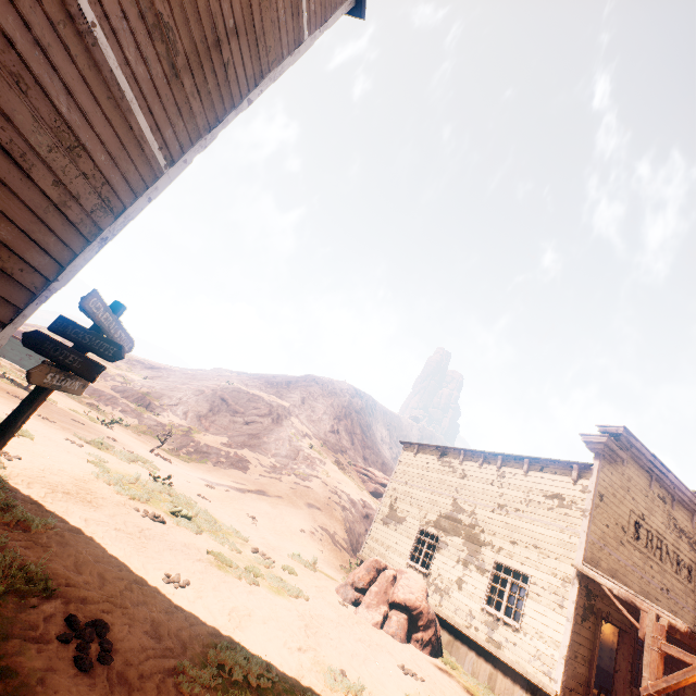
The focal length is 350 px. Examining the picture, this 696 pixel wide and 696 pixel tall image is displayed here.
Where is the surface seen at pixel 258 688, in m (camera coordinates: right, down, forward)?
(-1.15, 4.38, 4.47)

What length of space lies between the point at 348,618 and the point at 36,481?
8.50 metres

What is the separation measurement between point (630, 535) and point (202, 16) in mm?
16902

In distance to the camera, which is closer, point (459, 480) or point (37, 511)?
point (37, 511)

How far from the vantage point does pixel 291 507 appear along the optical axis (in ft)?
78.1

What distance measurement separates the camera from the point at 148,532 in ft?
25.9

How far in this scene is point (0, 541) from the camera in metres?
4.16

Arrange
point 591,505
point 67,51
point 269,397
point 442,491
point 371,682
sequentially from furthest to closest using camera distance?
point 269,397
point 442,491
point 591,505
point 371,682
point 67,51

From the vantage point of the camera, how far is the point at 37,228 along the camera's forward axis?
371 cm

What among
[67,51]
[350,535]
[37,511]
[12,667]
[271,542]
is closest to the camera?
[12,667]

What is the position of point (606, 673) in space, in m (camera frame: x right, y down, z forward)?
(11.47, 14.47, 15.46)

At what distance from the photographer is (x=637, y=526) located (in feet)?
38.9

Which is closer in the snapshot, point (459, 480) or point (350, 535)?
point (459, 480)

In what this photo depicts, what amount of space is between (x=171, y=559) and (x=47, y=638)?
4.14 meters

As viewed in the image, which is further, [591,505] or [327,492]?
[327,492]

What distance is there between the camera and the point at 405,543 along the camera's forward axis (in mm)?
15703

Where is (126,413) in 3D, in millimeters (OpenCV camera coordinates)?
(-21125, 6280, 33219)

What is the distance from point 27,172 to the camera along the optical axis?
3.42 m

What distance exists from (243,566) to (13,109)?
10133 millimetres

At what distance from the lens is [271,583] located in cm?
908

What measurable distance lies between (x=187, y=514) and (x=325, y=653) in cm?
601

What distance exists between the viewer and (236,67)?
5242 millimetres

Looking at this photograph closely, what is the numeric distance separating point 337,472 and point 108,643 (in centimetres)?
3544
